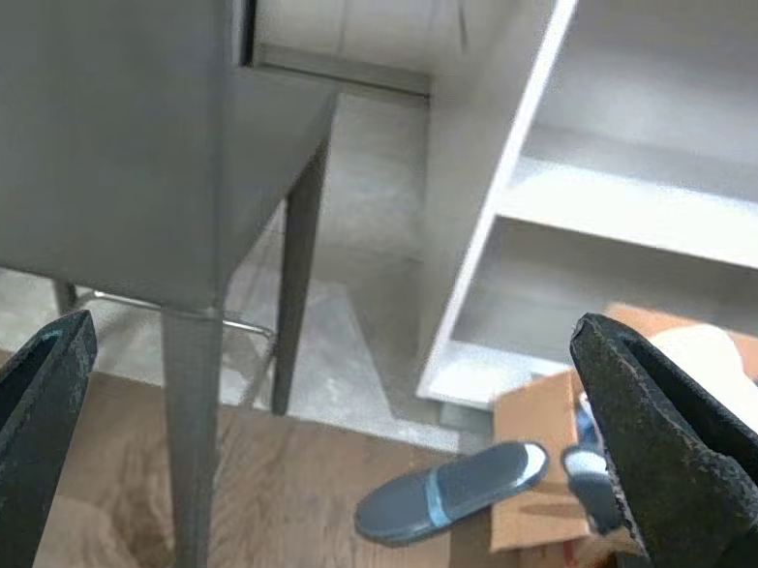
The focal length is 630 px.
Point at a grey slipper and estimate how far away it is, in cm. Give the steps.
Position in the image: (441, 494)
Opposite edges: (356, 528), (546, 455)
Span in pixels = √((546 - 356)² + (528 - 455)²) = 204 px
Real span ≈ 29.3 cm
Distance = focal length · real span / span in pixels = 630 · 29.3 / 204 = 90.5 cm
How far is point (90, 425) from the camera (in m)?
1.04
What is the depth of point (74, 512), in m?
0.92
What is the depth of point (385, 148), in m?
2.03
